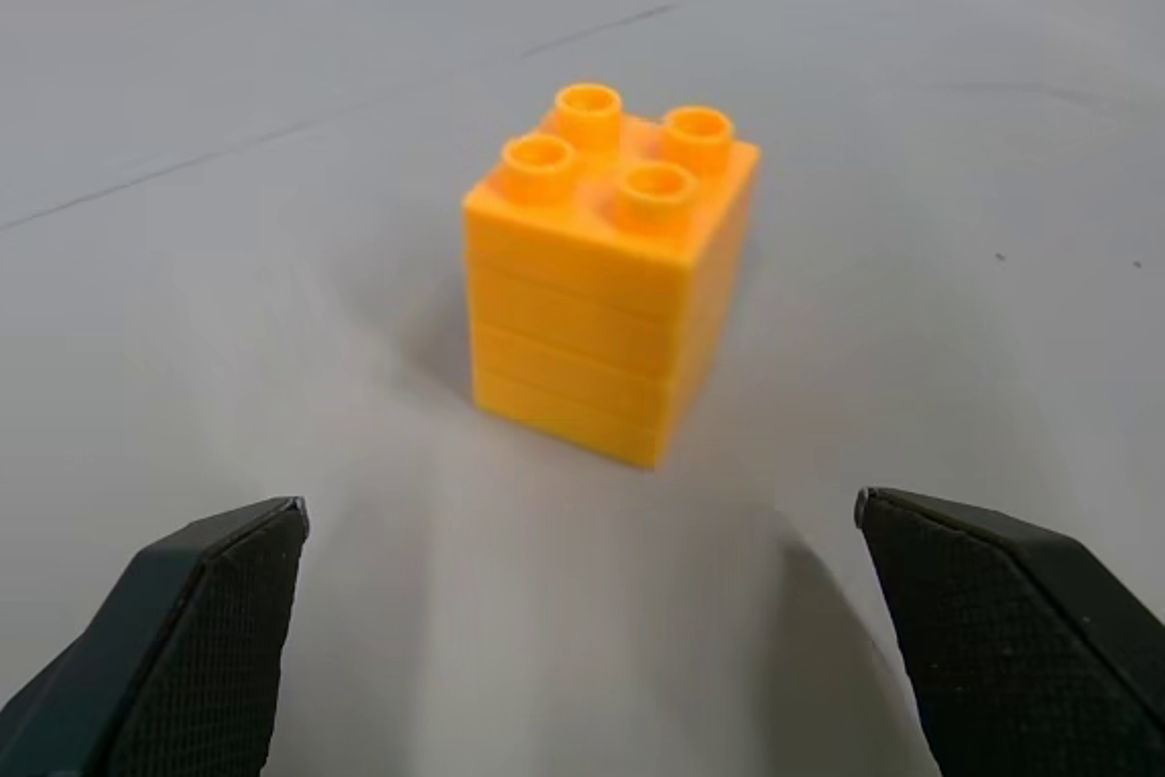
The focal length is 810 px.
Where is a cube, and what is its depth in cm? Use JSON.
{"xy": [610, 275], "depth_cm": 10.5}
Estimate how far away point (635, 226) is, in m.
0.10
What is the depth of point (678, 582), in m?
0.11
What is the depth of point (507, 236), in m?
0.11
